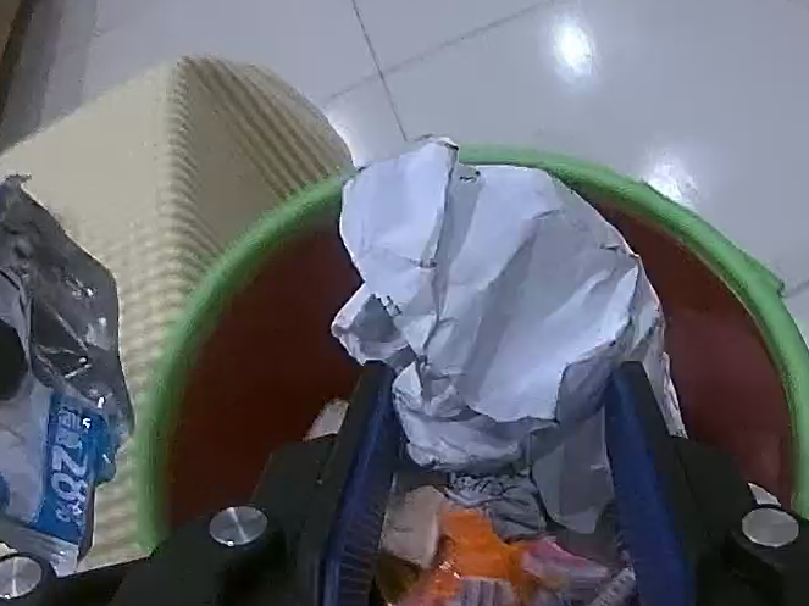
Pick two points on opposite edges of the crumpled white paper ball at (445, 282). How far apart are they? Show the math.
Actual size: about 5.3 cm
Edge pixels: (344, 193), (603, 422)
Size in pixels = sqrt((603 - 344)^2 + (422 - 193)^2) = 346 px
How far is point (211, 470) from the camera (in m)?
0.272
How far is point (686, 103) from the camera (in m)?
0.928
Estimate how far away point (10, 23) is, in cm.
137.3
